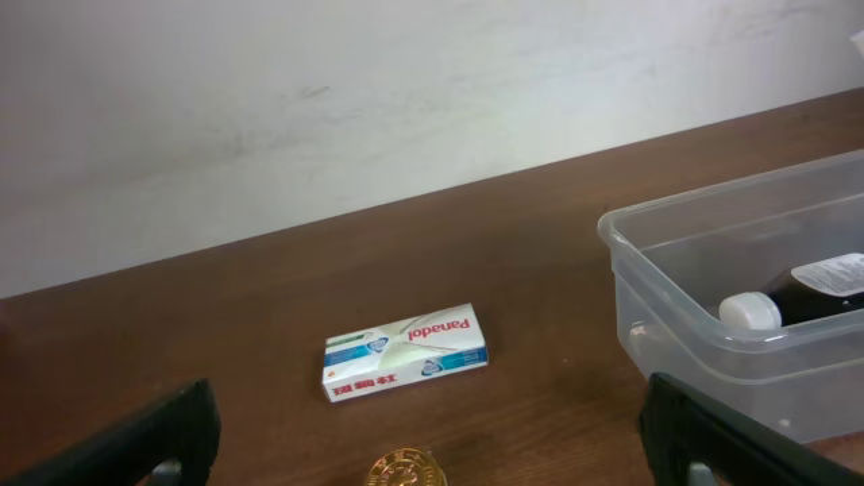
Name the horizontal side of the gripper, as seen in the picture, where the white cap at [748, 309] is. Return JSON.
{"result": "right"}
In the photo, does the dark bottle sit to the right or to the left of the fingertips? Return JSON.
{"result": "right"}
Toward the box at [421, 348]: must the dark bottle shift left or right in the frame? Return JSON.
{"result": "left"}
